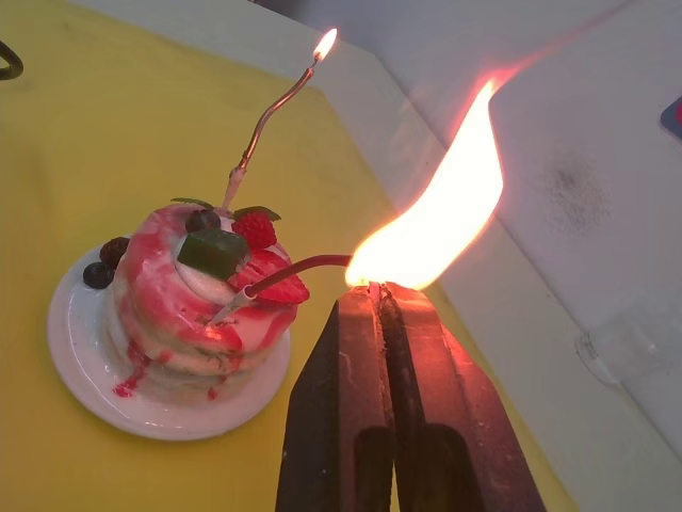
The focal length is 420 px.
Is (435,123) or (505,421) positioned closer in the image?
(505,421)

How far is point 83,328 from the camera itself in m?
0.190

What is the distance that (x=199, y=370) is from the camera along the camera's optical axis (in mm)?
174

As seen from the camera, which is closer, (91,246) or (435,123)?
(91,246)

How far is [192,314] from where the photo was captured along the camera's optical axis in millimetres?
162

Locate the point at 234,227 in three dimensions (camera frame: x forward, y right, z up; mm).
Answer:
(179, -45, 11)

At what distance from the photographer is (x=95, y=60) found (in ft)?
1.100

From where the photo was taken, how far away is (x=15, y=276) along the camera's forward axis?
19.9 cm

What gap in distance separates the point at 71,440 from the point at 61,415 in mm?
12

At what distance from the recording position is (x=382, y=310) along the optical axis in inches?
3.41

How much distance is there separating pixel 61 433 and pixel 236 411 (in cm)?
7.2

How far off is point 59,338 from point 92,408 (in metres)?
0.035

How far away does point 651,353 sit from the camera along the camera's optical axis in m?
0.467

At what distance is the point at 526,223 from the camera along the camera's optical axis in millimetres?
610

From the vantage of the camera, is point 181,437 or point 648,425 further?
point 648,425

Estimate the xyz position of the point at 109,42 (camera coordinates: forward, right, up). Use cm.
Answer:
(36.3, -20.5, 18.6)

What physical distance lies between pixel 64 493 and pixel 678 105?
2.163 ft
